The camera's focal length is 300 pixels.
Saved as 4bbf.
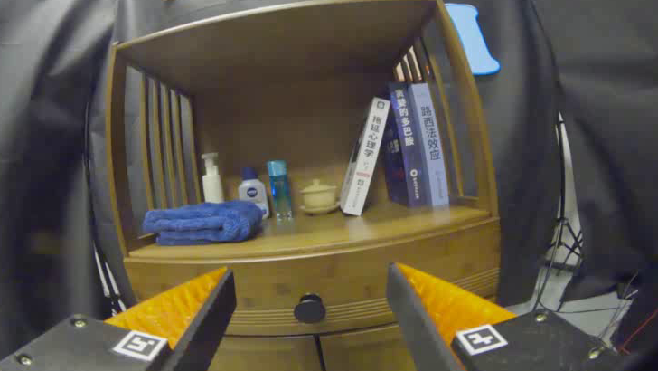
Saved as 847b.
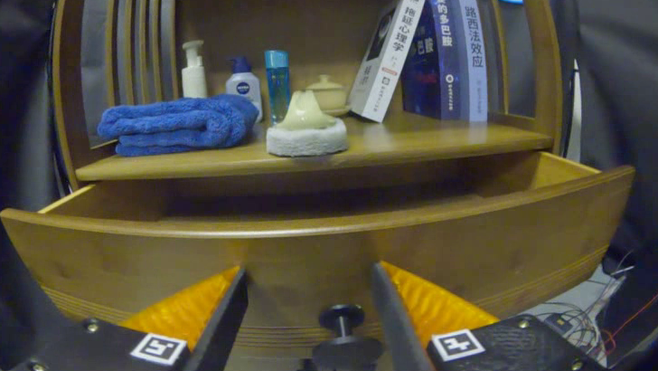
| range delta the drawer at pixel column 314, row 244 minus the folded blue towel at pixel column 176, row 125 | -5.1 in |
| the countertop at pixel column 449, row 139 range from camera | 11.6 in |
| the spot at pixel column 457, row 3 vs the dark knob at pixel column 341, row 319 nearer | the dark knob at pixel column 341, row 319 |
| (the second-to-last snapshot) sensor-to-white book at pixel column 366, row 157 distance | 21.4 in |
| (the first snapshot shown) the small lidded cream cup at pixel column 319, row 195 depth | 24.0 in |
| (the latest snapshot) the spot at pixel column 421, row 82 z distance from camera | 18.2 in |
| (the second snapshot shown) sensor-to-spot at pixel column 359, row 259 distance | 5.9 in |
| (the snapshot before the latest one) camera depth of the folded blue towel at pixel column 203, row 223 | 16.3 in |
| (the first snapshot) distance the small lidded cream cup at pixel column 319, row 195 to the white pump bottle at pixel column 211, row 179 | 9.8 in |
